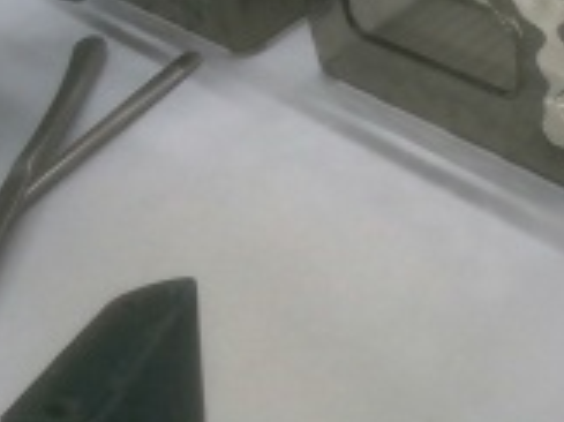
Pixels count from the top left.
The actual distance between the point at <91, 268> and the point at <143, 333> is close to 21.0 centimeters.
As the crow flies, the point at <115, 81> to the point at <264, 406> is 21.1 centimeters.
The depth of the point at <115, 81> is 37.9 centimeters.
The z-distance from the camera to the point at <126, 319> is 8.8 centimeters.
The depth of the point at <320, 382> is 22.4 centimeters.
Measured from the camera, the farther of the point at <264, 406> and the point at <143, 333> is the point at <264, 406>.
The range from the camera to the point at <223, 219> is 28.8 centimeters.
